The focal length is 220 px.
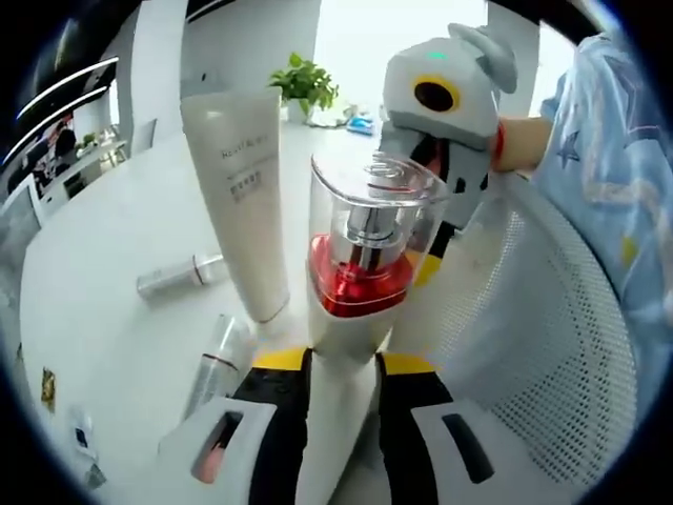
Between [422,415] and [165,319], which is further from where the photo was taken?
[165,319]

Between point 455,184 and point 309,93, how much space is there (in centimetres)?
102.8

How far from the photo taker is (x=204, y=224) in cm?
29.4

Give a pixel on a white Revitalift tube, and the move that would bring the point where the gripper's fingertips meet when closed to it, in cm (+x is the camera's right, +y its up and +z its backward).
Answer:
(240, 189), offset (-4.4, 7.9, 3.2)

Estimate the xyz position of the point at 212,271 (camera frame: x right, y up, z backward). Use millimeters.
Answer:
(-142, -22, -220)

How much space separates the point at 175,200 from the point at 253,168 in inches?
15.05

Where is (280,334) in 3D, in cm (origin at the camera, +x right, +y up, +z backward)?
(-5.5, -7.4, -18.9)

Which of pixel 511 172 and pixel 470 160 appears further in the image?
pixel 511 172

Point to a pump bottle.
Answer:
(363, 263)

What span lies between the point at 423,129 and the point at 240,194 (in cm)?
12.5

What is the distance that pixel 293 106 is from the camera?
0.908m

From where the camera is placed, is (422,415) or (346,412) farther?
(346,412)

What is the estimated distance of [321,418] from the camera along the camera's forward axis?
0.449 feet

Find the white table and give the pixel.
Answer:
(104, 230)

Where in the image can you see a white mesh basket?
[536, 347]

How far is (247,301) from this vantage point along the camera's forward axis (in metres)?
0.142

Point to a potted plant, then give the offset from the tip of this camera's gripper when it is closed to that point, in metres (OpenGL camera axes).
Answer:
(305, 82), offset (-0.165, 0.854, -0.701)

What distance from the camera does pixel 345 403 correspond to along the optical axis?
0.148 m

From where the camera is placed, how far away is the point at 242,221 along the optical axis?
101mm

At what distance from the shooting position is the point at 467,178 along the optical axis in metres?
0.122

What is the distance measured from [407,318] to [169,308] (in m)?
0.254

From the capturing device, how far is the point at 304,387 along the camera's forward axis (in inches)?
2.96
